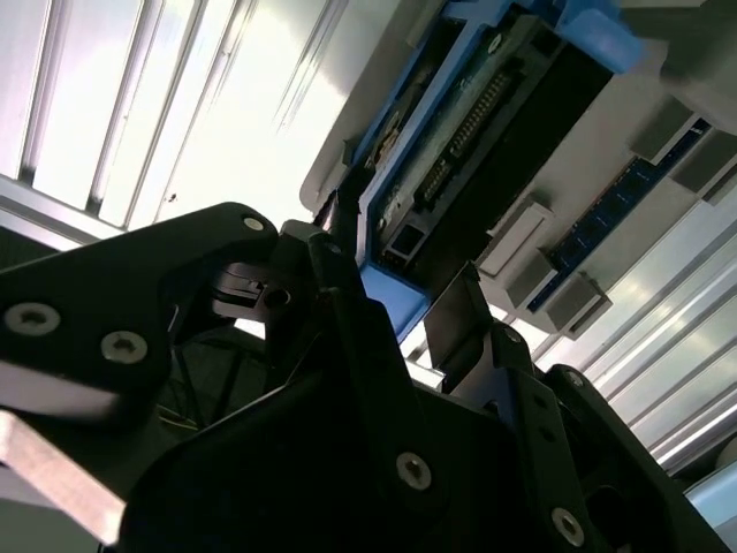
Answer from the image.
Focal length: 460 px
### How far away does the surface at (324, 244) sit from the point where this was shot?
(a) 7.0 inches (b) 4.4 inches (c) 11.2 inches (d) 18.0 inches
(b)

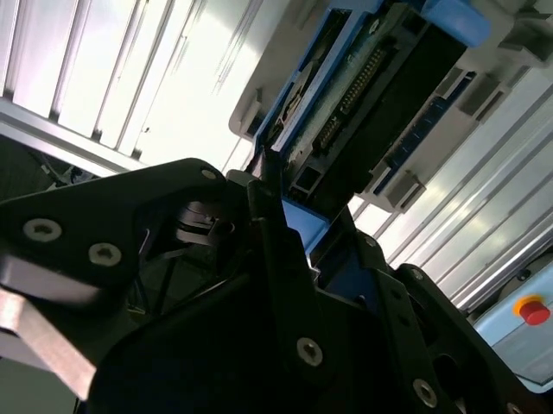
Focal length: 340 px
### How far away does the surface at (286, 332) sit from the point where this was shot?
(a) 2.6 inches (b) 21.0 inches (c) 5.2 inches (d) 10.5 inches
(a)

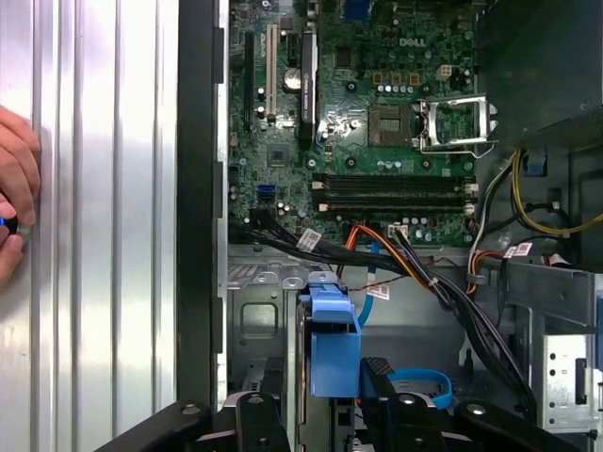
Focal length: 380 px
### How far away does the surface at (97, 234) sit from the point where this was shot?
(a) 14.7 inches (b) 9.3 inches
(a)

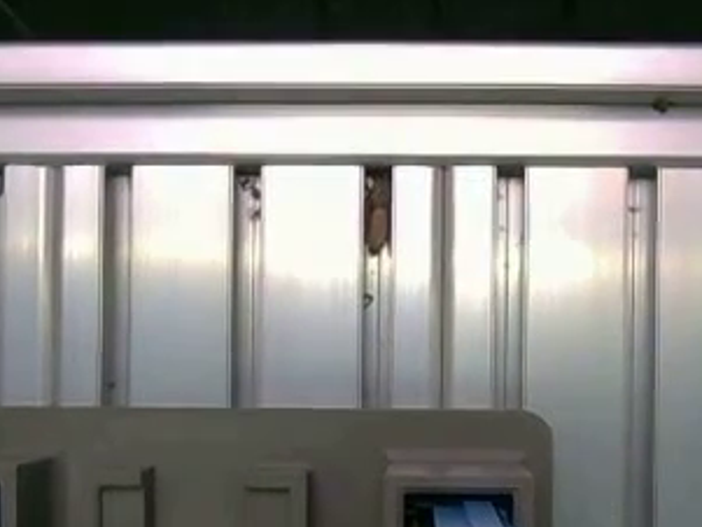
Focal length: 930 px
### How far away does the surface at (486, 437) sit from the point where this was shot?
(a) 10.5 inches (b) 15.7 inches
(a)

